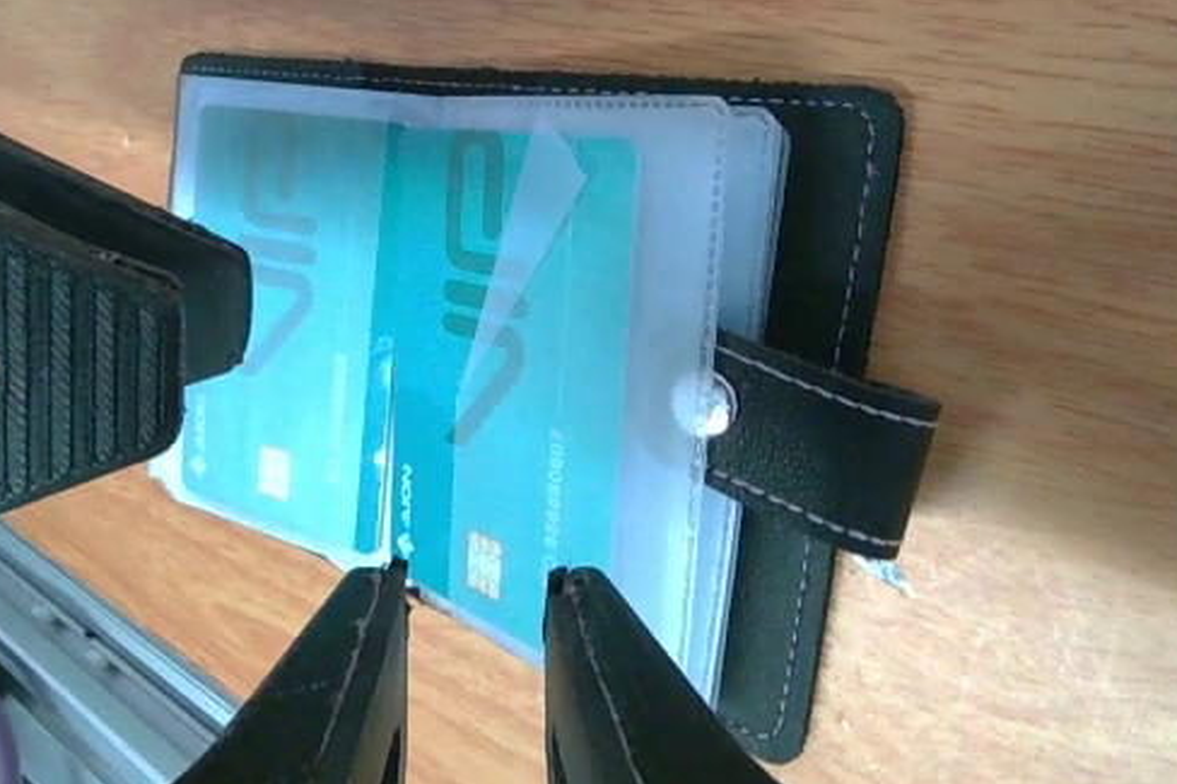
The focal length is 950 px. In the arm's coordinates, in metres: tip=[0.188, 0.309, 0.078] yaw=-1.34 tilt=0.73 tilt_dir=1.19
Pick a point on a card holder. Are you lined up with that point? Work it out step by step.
Card holder: pixel (821, 452)
Spot straight below the gripper: (683, 502)
Gap right in the image ≈ 0.020 m
Gap up in the image ≈ 0.010 m
Image right, in the arm's axes = (cos(yaw), sin(yaw)) = (cos(-1.34), sin(-1.34)) = (0.229, -0.973)
Image up, in the arm's axes = (-sin(yaw), cos(yaw)) = (0.973, 0.229)
Move = gap right · image right + gap up · image up = 0.020 · (0.229, -0.973) + 0.010 · (0.973, 0.229) = (0.014, -0.017) m
Target = tip + move = (0.188, 0.309) + (0.014, -0.017) = (0.202, 0.292) m
Distance to move = √(0.014² + (-0.017)²) = 0.022 m
Lined up (within 0.02 m)? 0.022 ≥ 0.02, so no
